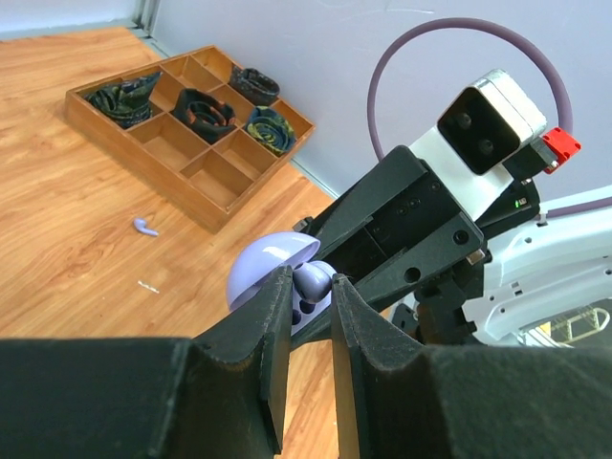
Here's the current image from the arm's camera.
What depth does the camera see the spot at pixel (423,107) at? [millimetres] About 670mm.
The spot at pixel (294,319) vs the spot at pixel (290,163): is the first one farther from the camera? No.
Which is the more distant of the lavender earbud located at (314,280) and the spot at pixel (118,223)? The spot at pixel (118,223).
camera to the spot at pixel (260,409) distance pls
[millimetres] About 70mm.
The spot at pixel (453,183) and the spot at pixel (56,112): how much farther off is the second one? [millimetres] About 291mm.
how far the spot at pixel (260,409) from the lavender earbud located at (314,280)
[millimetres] About 71mm.
